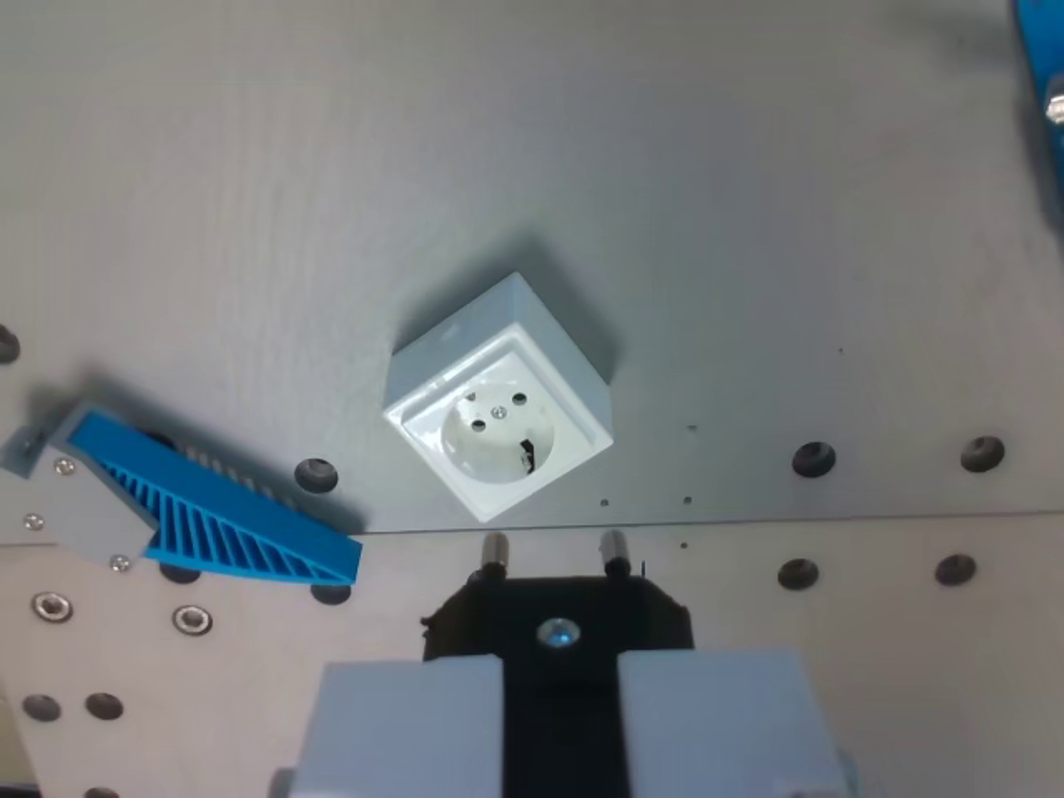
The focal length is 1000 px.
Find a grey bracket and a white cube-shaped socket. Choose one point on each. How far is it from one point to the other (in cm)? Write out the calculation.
Grey bracket: pixel (60, 499), depth ~ 38.5 cm
White cube-shaped socket: pixel (492, 398), depth ~ 36.9 cm
Difference across the image ~ 17.0 cm
Depth difference = 38.5 - 36.9 = 1.6 cm
Total distance = sqrt(difference across the image**2 + depth difference**2) = sqrt(17.0**2 + 1.6**2) = 17.1 cm
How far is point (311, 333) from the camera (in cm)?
39.3
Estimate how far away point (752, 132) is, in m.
0.359
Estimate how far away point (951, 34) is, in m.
0.346
